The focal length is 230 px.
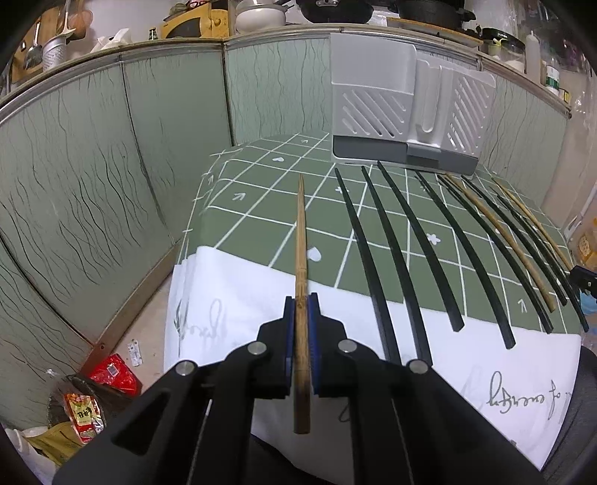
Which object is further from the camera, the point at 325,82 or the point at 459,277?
the point at 325,82

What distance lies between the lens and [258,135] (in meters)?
0.821

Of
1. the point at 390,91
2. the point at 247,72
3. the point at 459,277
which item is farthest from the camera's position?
the point at 247,72

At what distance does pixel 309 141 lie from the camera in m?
0.359

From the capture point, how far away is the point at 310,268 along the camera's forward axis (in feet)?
0.522

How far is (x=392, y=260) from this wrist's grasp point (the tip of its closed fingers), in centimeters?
8.1

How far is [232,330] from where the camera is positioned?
0.406 feet

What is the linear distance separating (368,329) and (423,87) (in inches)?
11.31

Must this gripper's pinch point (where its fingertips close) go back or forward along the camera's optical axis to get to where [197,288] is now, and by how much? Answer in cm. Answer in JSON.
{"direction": "forward", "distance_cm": 2.0}

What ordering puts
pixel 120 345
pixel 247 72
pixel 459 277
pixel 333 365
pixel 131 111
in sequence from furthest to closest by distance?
pixel 247 72 → pixel 120 345 → pixel 131 111 → pixel 459 277 → pixel 333 365

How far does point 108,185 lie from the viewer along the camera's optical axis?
0.417 metres

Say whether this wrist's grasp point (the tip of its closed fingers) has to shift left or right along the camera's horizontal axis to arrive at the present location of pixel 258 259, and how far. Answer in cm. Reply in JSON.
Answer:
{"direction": "left", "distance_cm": 2.9}

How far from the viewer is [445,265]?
0.156 meters

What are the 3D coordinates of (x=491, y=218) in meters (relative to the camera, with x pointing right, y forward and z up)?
(0.224, 0.195, 0.035)

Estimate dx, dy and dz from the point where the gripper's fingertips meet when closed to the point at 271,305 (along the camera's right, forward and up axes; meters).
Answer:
(-0.017, 0.005, 0.000)

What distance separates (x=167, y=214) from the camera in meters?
0.656

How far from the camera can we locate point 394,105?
226 mm

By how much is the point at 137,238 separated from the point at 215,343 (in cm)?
61.5

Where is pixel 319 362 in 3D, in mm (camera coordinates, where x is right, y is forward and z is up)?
(7, 73, -40)

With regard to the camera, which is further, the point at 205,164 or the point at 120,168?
the point at 205,164

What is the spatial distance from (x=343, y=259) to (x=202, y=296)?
10.3 centimetres

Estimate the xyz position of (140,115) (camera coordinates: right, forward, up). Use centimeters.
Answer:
(-43.0, 43.2, 36.3)

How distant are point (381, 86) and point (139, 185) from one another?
2.063ft

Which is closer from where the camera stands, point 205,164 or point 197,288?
point 197,288

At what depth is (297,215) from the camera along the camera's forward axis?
198 millimetres

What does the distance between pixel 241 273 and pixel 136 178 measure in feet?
1.891

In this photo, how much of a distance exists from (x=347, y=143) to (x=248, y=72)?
2.216ft
